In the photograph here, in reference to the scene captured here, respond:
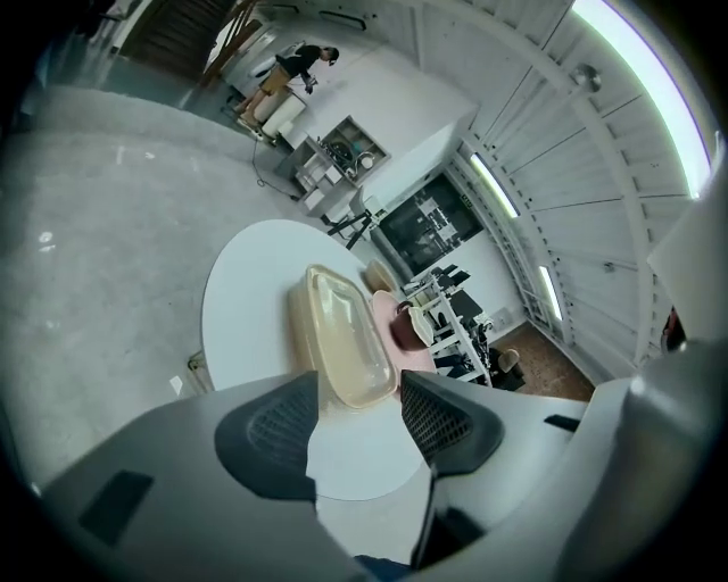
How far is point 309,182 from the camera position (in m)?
2.266

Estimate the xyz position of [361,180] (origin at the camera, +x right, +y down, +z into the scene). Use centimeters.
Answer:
(-2.5, -156.3, 220.4)

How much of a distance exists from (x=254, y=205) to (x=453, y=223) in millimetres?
5079

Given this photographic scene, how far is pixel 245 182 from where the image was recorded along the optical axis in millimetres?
1468

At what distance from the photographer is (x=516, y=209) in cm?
221.0

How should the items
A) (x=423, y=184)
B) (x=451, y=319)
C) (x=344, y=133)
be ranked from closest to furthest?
(x=451, y=319)
(x=344, y=133)
(x=423, y=184)

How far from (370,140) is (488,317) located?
384.6 cm

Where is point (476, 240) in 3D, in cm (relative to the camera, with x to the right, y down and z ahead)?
(338.3, -149.9, 453.5)

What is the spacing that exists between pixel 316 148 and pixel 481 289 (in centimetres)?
561.4

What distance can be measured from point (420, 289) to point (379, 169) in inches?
108.75

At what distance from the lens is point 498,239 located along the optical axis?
13.305 feet

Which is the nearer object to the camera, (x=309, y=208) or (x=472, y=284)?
(x=309, y=208)

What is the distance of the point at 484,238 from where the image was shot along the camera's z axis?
445.1 centimetres

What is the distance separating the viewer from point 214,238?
907 millimetres

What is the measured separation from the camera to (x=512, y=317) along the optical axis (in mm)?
4799

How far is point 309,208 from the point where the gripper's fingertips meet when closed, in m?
2.504

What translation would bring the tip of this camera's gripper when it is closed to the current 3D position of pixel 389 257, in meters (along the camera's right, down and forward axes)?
(0.833, -1.095, 5.251)

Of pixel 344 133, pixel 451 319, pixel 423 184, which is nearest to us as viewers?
pixel 451 319

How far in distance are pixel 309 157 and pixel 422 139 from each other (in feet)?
5.707

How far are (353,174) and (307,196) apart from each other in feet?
2.286

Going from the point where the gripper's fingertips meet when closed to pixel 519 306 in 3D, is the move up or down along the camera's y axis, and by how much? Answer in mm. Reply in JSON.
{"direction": "down", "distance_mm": 488}

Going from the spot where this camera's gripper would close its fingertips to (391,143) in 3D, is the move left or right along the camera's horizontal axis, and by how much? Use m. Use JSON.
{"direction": "right", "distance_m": 0.406}

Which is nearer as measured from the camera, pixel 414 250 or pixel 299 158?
pixel 299 158

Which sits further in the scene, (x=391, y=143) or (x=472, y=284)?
(x=472, y=284)

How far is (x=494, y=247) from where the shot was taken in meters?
4.421

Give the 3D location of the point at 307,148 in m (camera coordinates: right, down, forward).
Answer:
(-0.826, -2.133, 2.094)

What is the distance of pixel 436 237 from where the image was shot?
4883 mm
